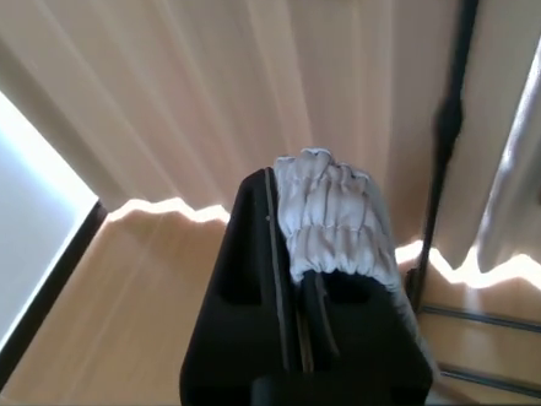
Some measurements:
Relative to the camera, the spot at 26,196 sits at a depth of 1.329 metres.
Of the spot at 33,323 and the spot at 46,77, the shallower in depth is the spot at 46,77.
The Euclidean distance from the spot at 26,196 to the spot at 364,17 measures 1.225 metres.
A string stretched from the spot at 46,77 to the spot at 445,253 would measure 1.273 metres.
The distance from the camera to the spot at 314,15 comes out to 0.710 metres.
